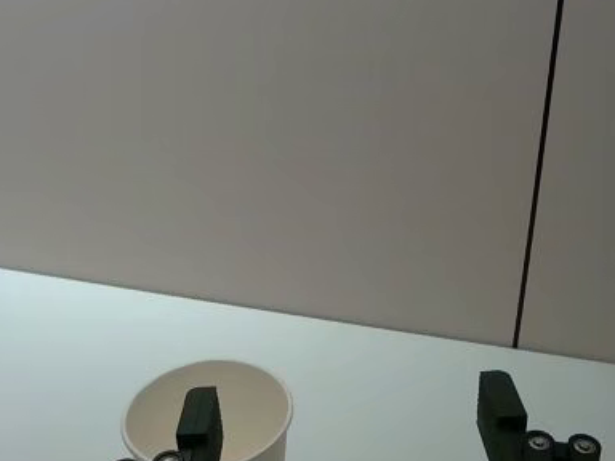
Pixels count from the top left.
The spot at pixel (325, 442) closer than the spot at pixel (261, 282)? yes
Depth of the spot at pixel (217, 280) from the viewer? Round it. 64 cm
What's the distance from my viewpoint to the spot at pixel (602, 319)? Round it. 53 cm
